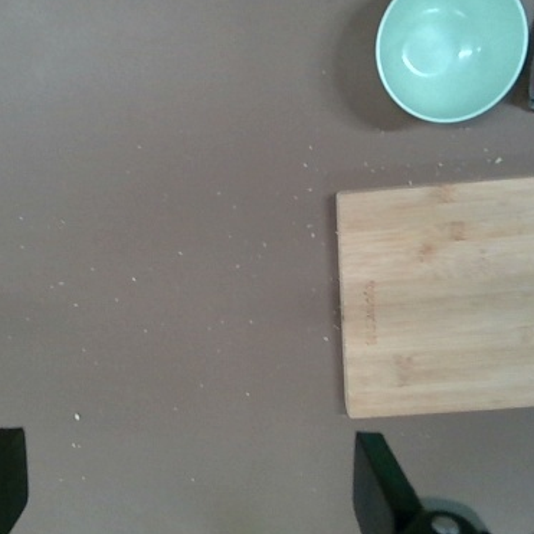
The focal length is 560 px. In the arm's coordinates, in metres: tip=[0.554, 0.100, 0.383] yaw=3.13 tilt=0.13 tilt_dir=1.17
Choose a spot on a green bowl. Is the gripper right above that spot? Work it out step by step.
Green bowl: at (454, 35)
Where the gripper would land: (237, 210)
Gap right in the picture: about 0.187 m
Gap up in the picture: about 0.156 m
Picture right, in the arm's axes = (cos(yaw), sin(yaw)) = (cos(3.13), sin(3.13)) = (-1.000, 0.012)
Picture up, in the arm's axes = (-sin(yaw), cos(yaw)) = (-0.012, -1.000)
Move = gap right * picture right + gap up * picture up = 0.187 * (-1.000, 0.012) + 0.156 * (-0.012, -1.000) = (-0.189, -0.154) m
Target = tip + move = (0.554, 0.100) + (-0.189, -0.154) = (0.365, -0.054) m
Distance to move = sqrt((-0.189)^2 + (-0.154)^2) = 0.244 m
Lined up (within 0.02 m)? 0.244 >= 0.02, so no
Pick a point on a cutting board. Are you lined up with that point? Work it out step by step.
Cutting board: at (464, 272)
Where the gripper would land: (237, 210)
Gap right in the picture: about 0.217 m
Gap up in the picture: about -0.057 m
Picture right, in the arm's axes = (cos(yaw), sin(yaw)) = (cos(3.13), sin(3.13)) = (-1.000, 0.012)
Picture up, in the arm's axes = (-sin(yaw), cos(yaw)) = (-0.012, -1.000)
Move = gap right * picture right + gap up * picture up = 0.217 * (-1.000, 0.012) + (-0.057) * (-0.012, -1.000) = (-0.216, 0.060) m
Target = tip + move = (0.554, 0.100) + (-0.216, 0.060) = (0.338, 0.160) m
Distance to move = sqrt((-0.216)^2 + 0.060^2) = 0.224 m
Lined up (within 0.02 m)? 0.224 >= 0.02, so no
